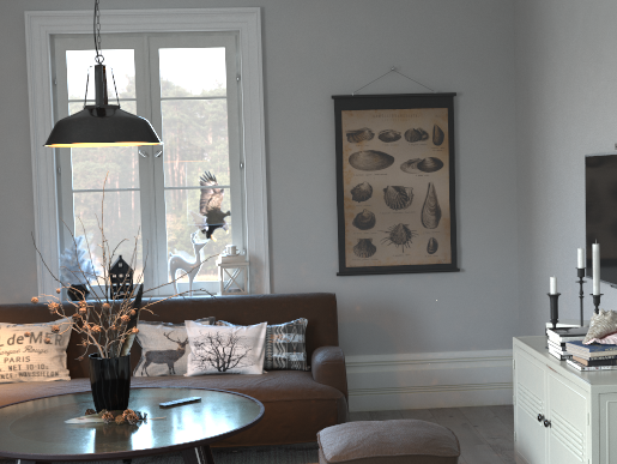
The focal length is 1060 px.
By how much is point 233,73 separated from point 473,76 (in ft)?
5.00

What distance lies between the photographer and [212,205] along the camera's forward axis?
22.2 ft

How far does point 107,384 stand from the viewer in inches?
180

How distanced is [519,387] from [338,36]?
2886mm

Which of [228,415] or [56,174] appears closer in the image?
[228,415]

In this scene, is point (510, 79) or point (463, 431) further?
point (510, 79)

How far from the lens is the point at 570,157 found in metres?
5.55

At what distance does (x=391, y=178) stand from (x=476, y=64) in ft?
2.97

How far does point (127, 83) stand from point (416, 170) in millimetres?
1888

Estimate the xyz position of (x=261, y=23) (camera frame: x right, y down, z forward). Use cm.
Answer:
(-29, -130, 666)

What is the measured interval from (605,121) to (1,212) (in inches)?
147

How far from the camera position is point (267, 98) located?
6686mm

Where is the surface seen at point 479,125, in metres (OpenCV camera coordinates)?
(1.09, -0.68, 6.75)

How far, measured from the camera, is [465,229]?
6.78 metres

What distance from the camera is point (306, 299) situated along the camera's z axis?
20.2 feet

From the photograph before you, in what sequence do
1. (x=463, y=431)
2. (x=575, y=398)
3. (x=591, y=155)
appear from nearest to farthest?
(x=575, y=398) → (x=591, y=155) → (x=463, y=431)

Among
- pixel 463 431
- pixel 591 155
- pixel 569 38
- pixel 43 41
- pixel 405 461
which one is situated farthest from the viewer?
pixel 43 41

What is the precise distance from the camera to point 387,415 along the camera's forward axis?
6.62 metres

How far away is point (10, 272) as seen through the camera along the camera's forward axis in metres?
6.67

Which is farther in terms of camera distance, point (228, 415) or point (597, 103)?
point (597, 103)

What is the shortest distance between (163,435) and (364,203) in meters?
2.80

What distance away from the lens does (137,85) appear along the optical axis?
22.0 ft

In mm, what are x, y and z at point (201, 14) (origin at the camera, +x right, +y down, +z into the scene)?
(-657, -1340, 6623)
